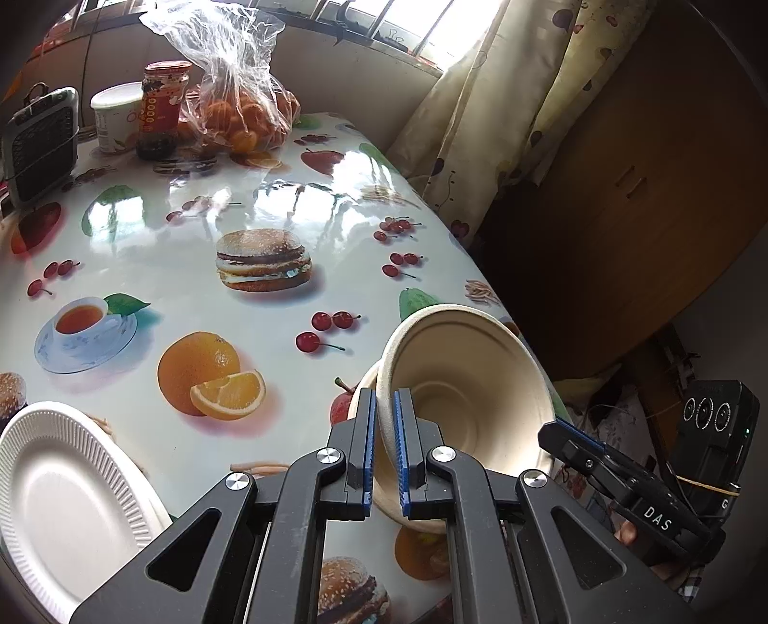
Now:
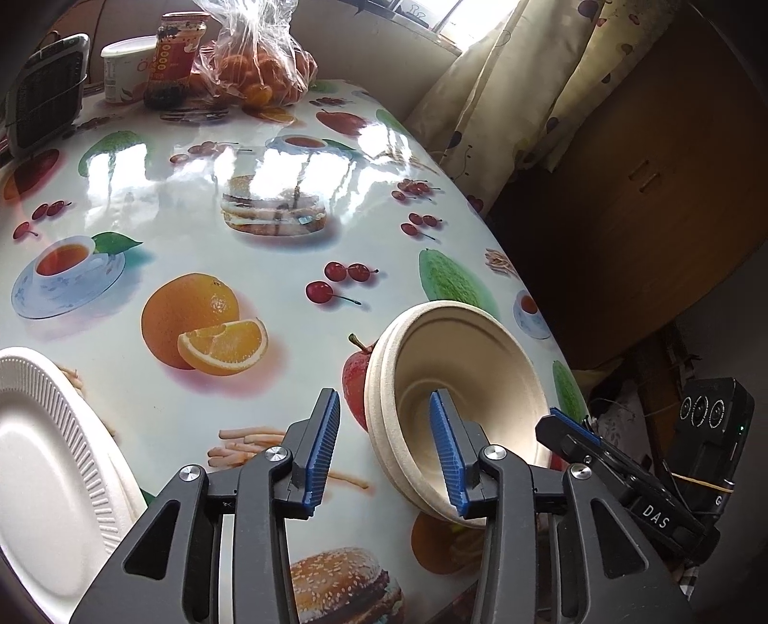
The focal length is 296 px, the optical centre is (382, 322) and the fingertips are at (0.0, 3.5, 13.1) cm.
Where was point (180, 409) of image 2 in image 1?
[195, 449]
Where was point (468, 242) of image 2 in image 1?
[449, 275]
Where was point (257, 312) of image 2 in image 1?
[255, 364]
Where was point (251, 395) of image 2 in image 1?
[254, 435]
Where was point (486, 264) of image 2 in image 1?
[466, 296]
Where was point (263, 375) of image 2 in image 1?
[263, 418]
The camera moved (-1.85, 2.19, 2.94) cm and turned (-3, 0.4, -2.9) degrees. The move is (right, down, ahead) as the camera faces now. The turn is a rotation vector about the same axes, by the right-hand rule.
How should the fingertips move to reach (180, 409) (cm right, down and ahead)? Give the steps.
In image 1: (195, 449)
Lens distortion: too large to triangulate
Estimated depth ≈ 12.6 cm
Right of the camera ≈ -10.8 cm
Down from the camera ≈ 4.6 cm
From the fingertips = (right, down, depth) - fingertips = (-10.8, 4.6, 12.6) - (0.0, 3.5, 13.1) = (-10.8, 1.1, -0.5) cm
Between the fingers? no
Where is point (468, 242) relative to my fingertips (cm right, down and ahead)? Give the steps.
In image 1: (449, 275)
Lens distortion: too large to triangulate
Estimated depth ≈ 33.7 cm
Right of the camera ≈ 10.4 cm
Down from the camera ≈ -9.7 cm
From the fingertips = (right, down, depth) - fingertips = (10.4, -9.7, 33.7) - (0.0, 3.5, 13.1) = (10.4, -13.2, 20.6) cm
Between the fingers? no
